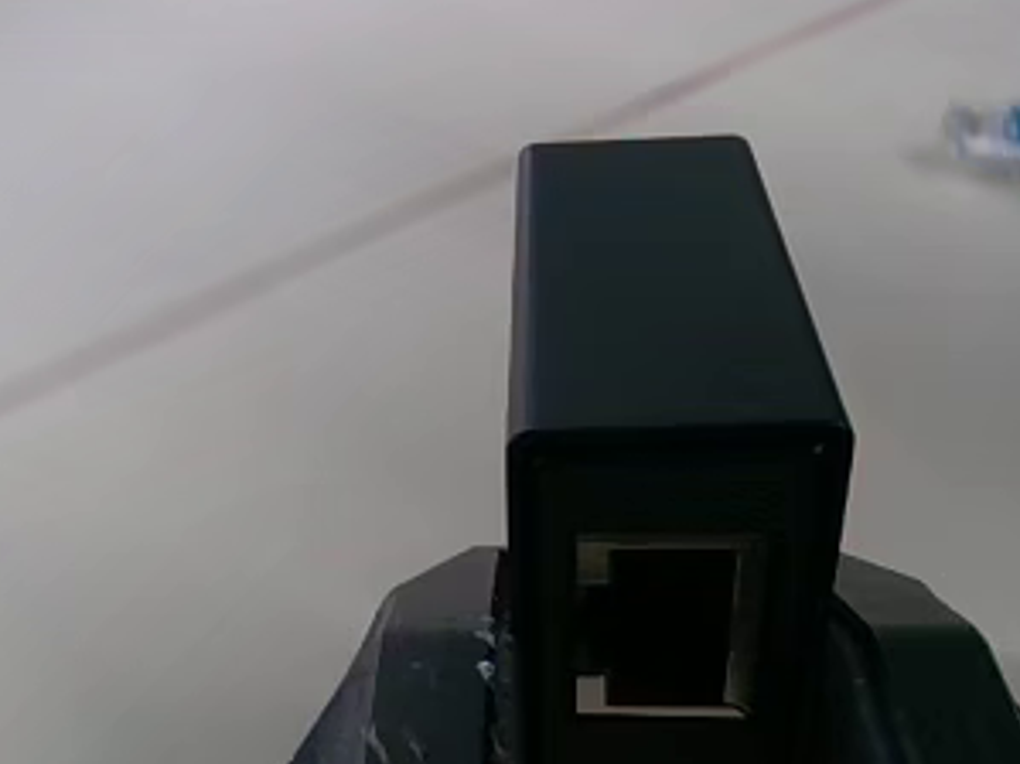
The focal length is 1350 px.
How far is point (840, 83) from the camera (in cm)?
30.4
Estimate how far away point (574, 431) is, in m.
0.076
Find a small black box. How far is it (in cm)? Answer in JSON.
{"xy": [683, 438], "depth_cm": 7.5}
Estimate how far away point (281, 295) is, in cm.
21.9
